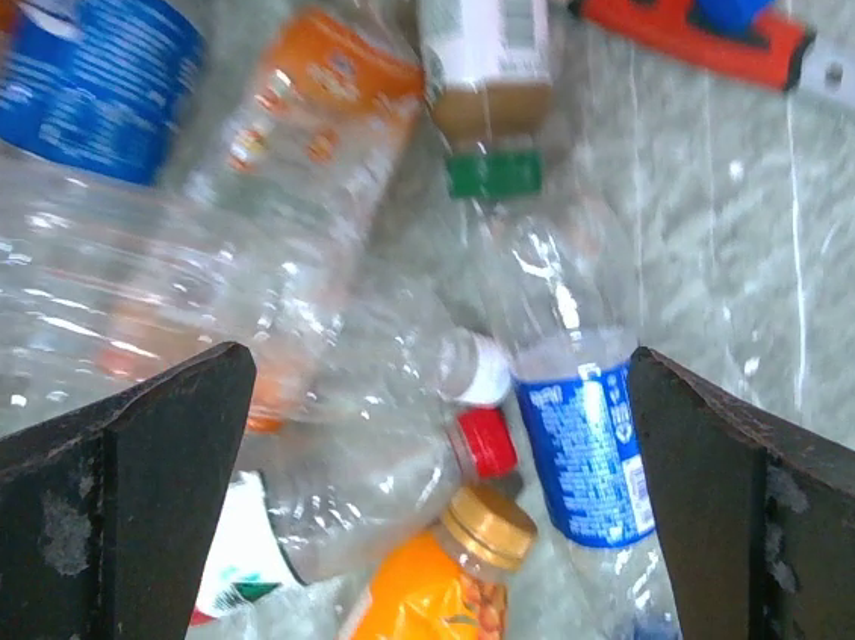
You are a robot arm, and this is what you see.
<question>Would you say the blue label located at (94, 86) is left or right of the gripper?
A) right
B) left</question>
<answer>B)</answer>
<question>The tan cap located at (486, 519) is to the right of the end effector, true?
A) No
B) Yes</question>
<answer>B)</answer>
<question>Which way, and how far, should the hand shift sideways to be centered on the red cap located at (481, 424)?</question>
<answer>Right by 1.3 centimeters</answer>
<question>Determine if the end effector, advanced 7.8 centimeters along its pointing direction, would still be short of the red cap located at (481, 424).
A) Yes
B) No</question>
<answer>B)</answer>
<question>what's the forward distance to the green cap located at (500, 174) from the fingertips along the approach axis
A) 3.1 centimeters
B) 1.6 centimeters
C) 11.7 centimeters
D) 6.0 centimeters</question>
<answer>C)</answer>
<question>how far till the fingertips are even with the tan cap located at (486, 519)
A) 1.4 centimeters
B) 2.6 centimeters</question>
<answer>A)</answer>
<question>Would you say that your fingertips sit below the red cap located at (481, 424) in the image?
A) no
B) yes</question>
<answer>A)</answer>
